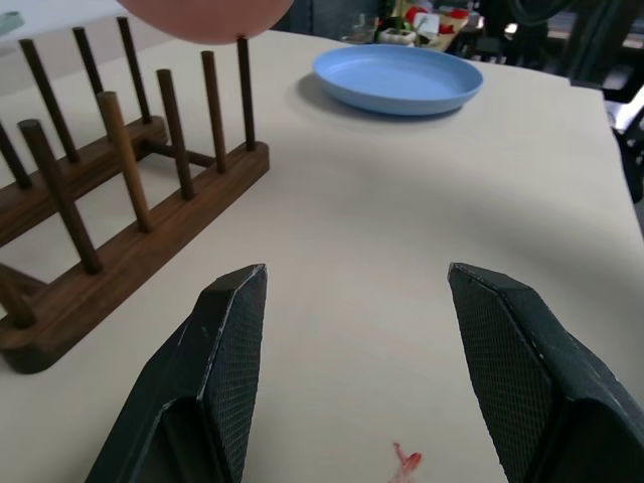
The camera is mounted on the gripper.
How far off is point (x=69, y=355) from whoever took this picture?
[A] 78 mm [B] 119 mm [C] 182 mm [D] 51 mm
C

what is distance of point (x=214, y=328) to the camera
[A] 70 mm [B] 40 mm [C] 123 mm [D] 213 mm
A

Tell me if point (x=35, y=383) is nearer to the camera than 230 mm.
[A] No [B] Yes
B

Need the closer of point (x=387, y=124) and point (x=626, y=274) to the camera.
[A] point (x=387, y=124) [B] point (x=626, y=274)
B

If I drew a straight line from point (x=387, y=124) to point (x=35, y=383), how long would it be?
[A] 184 mm [B] 643 mm [C] 344 mm
C

Now find how far point (x=626, y=274) is from point (x=40, y=134).
[A] 315 mm [B] 628 mm
A

Using depth, how far is point (x=214, y=328) from point (x=69, y=355)?
[A] 152 mm [B] 79 mm
A

